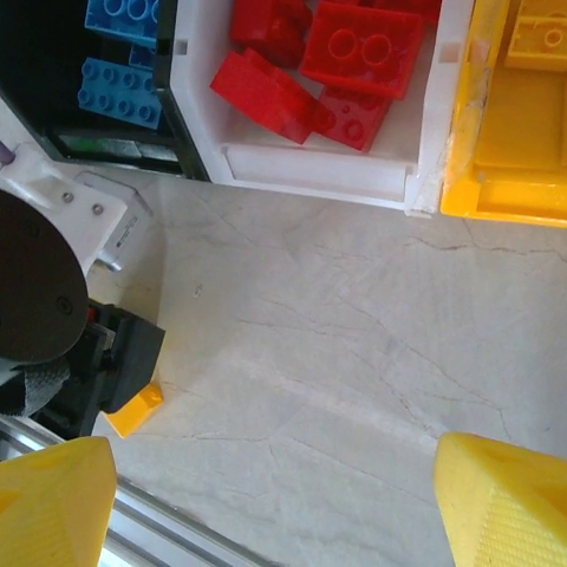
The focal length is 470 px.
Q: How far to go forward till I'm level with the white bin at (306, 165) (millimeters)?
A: 161 millimeters along the approach axis.
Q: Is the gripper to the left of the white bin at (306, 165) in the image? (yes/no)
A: yes
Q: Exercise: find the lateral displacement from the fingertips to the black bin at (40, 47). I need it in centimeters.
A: Estimate: 13 centimeters left.
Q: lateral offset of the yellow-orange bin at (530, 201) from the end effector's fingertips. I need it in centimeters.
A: 11 centimeters right.
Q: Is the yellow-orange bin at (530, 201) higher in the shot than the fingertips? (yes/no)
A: Yes.
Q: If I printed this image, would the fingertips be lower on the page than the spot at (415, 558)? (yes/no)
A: No.
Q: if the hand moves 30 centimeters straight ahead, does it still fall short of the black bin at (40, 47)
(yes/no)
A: no
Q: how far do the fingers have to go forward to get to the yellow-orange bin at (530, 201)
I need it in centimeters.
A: Around 12 centimeters to go.
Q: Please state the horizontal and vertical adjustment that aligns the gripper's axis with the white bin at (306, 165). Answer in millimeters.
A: Move the gripper 18 millimeters right and 25 millimeters up.
